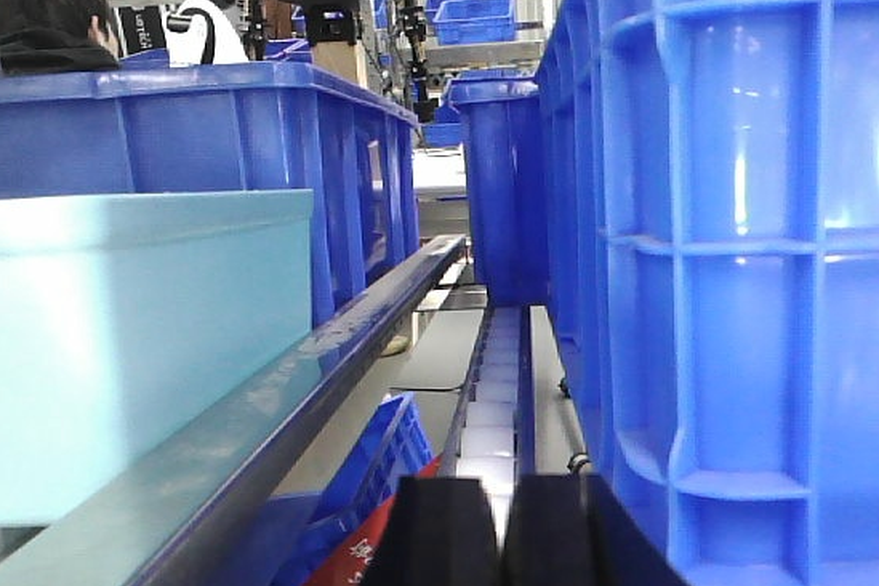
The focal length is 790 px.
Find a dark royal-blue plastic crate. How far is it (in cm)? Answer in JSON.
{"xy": [498, 111], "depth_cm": 58.5}
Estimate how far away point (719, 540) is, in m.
0.210
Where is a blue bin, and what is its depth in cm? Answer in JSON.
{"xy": [786, 215], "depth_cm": 18.7}
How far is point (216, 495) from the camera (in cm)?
24.5
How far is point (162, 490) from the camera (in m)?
0.247
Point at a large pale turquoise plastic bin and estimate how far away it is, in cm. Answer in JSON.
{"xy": [132, 306], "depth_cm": 27.2}
